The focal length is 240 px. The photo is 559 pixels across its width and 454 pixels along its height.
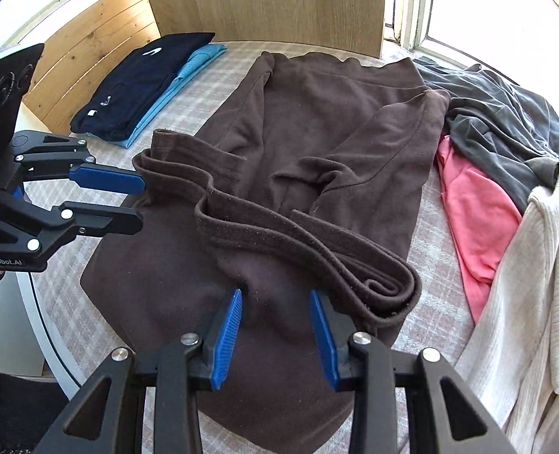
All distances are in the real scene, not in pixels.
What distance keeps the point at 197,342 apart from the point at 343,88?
279mm

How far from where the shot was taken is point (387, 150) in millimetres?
172

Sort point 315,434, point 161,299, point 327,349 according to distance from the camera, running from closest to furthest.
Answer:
point 327,349 < point 315,434 < point 161,299

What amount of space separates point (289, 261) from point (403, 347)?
11.3cm

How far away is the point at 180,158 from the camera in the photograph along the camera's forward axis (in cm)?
19.1

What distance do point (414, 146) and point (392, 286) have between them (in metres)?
0.117

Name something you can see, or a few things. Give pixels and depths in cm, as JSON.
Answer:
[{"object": "bed", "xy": [212, 77], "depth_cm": 31.9}]

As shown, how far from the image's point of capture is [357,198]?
0.164 metres

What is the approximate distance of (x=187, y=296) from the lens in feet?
0.528

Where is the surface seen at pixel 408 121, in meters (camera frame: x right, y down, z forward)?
(0.116, -0.095, 0.177)

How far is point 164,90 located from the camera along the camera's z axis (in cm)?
29.9

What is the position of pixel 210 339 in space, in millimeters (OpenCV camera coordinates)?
(-24, 39, 74)

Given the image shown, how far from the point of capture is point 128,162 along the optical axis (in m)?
0.272

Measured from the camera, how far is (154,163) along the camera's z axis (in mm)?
182

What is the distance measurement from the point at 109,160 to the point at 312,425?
39.1 centimetres

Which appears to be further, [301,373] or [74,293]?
[74,293]

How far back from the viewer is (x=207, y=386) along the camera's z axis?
0.059m

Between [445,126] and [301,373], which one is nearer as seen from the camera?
[301,373]
